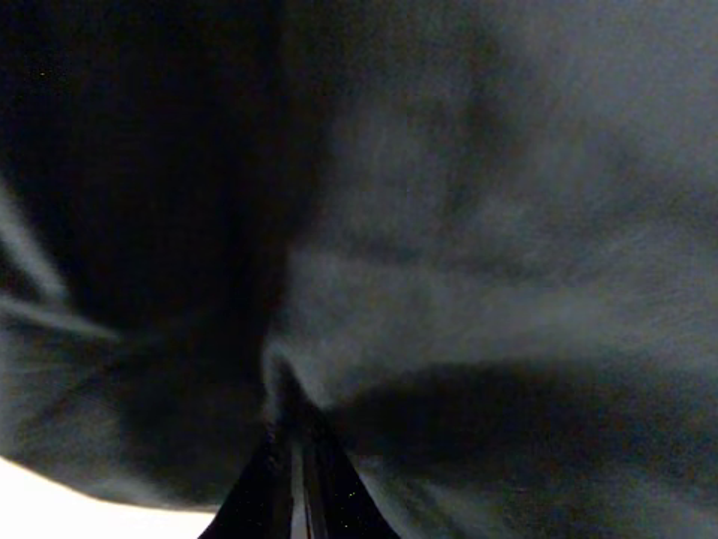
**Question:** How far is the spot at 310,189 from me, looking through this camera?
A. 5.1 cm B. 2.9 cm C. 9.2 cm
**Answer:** C

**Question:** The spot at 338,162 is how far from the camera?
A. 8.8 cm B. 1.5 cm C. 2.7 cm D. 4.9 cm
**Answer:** A

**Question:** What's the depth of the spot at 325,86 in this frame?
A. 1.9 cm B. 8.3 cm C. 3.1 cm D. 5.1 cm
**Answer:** B

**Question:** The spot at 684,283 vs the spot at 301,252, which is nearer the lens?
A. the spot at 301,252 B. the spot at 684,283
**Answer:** B

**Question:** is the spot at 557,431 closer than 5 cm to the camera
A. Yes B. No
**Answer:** B

